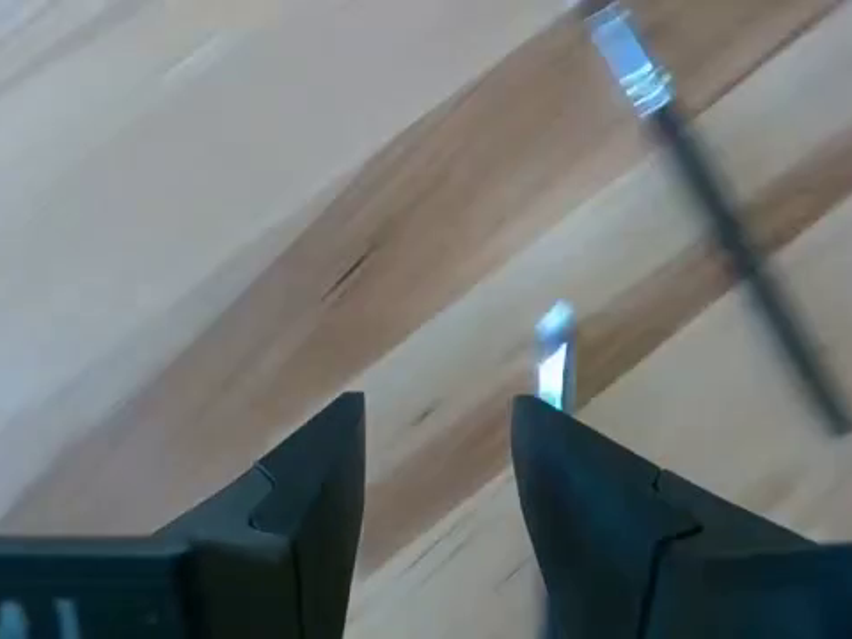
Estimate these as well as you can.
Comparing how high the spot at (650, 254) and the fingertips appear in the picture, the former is higher.
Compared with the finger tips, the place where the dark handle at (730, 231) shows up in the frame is higher.
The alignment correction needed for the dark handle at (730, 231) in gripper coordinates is 3.1 inches to the right and 1.1 inches up.
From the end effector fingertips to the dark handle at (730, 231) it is 3.9 inches.
